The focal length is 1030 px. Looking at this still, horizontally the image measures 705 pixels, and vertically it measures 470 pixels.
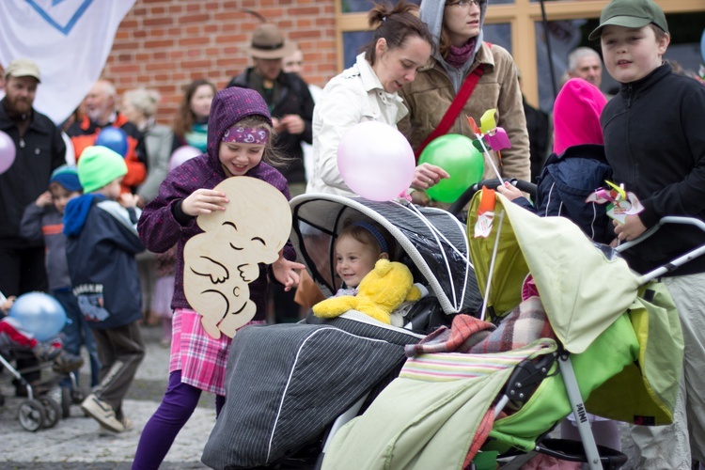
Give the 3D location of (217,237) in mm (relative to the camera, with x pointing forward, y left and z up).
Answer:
(4023, 527, -9)

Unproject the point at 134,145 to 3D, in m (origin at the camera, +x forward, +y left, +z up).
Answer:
(8.76, 1.85, 0.76)

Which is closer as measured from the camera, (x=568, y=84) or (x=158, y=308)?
(x=568, y=84)

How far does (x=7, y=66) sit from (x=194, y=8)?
8.33 ft

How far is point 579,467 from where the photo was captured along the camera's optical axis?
355 centimetres

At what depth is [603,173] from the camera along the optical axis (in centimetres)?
389

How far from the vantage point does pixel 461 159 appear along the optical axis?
434 centimetres

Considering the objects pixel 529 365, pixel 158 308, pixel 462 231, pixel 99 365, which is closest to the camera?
pixel 529 365

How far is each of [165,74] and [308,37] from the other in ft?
4.56

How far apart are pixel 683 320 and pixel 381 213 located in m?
1.15

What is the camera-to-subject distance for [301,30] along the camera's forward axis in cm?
918

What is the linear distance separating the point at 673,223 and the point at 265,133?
161cm

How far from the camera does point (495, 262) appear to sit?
351 centimetres

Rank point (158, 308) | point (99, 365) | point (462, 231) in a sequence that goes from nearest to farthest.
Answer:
point (462, 231) → point (99, 365) → point (158, 308)

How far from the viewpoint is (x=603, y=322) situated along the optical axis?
10.4 ft

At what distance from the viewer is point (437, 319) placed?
374cm

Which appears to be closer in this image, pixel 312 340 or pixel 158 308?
pixel 312 340

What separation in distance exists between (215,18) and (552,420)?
272 inches

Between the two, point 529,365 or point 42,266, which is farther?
point 42,266

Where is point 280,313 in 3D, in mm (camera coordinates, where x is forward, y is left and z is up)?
(7633, 533, -582)

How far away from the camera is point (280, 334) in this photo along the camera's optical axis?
11.7 ft

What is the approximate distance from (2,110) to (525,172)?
161 inches

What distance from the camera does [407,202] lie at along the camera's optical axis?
4.10 metres
